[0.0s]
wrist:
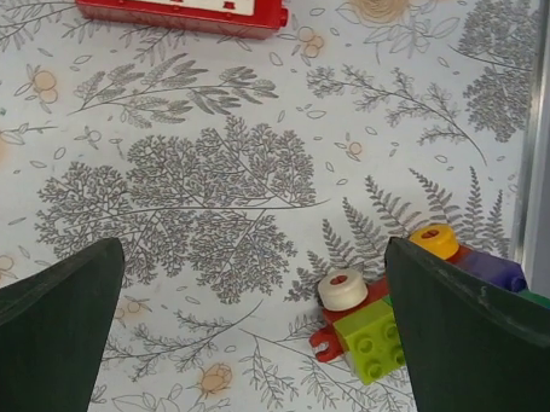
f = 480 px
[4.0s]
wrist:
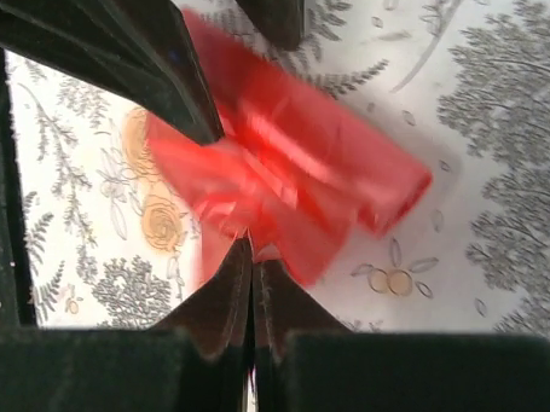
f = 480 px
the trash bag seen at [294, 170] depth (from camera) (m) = 0.158
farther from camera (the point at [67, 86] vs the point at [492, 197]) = point at [67, 86]
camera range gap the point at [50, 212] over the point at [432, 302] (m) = 0.103
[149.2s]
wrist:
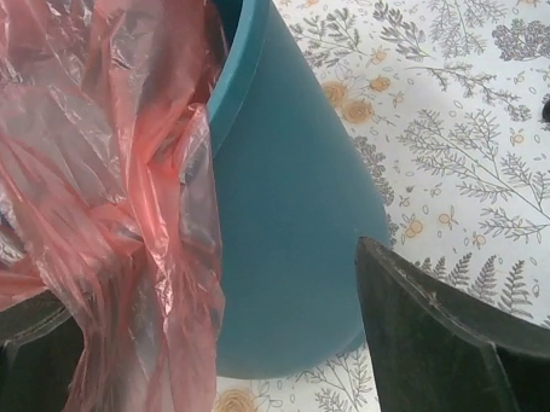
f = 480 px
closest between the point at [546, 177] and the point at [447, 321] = point at [447, 321]
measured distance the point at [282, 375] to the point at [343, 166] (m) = 0.167
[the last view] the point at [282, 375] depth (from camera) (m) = 0.353
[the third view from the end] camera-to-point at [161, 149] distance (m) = 0.256
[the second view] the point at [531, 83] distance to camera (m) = 0.152
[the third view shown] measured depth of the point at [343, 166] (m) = 0.285
